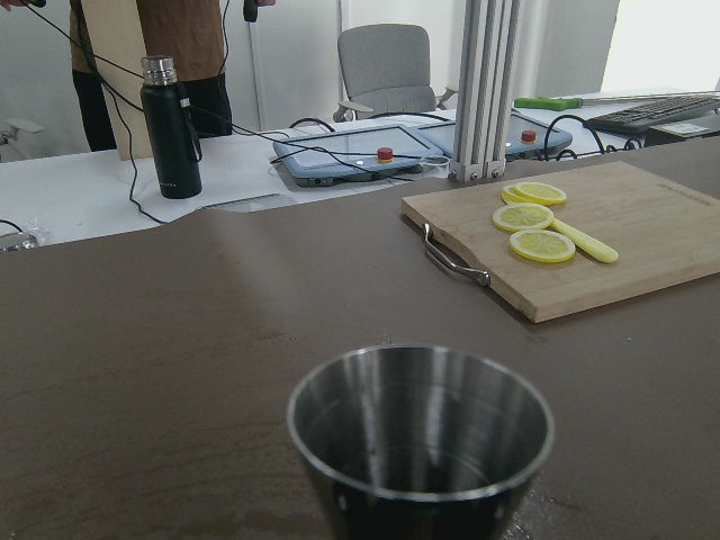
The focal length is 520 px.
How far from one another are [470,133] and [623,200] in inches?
7.49

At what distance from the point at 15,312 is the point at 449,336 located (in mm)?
358

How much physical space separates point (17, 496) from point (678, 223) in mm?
596

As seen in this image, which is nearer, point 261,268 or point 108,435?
point 108,435

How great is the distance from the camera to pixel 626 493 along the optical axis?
28.4 centimetres

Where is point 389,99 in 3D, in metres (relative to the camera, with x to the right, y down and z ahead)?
(0.123, -0.731, 2.205)

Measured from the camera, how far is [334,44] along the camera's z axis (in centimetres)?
247.5

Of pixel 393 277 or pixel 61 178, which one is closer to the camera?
pixel 393 277

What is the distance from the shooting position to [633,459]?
0.303 metres

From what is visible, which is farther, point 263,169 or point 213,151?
point 213,151

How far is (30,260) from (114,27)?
0.663 m

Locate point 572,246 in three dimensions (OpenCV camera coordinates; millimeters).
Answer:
(191, -24, 473)

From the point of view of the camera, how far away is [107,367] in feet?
1.230

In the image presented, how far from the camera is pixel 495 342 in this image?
39.7cm

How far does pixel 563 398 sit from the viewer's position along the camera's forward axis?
1.133 feet

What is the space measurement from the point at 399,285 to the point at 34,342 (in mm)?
296

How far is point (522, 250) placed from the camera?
0.467 metres

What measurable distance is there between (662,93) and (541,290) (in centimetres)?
143.1

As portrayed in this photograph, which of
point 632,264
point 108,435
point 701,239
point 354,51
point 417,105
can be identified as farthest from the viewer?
point 417,105

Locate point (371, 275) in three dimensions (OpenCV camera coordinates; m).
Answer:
(0.010, 0.002, 0.482)

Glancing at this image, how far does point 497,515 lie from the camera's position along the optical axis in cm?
15.4

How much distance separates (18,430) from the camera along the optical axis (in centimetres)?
32.5

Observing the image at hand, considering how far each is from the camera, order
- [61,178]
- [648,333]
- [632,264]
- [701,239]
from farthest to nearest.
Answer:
[61,178]
[701,239]
[632,264]
[648,333]
